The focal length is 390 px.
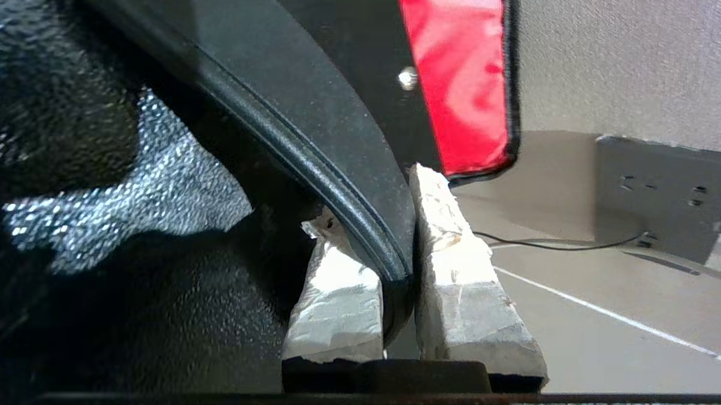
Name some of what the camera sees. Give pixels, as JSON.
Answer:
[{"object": "wall socket", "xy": [660, 191]}]

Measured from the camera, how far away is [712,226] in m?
0.27

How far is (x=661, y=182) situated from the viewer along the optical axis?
0.27 meters

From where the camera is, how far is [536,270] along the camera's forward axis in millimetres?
490

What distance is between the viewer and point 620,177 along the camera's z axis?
0.30 m
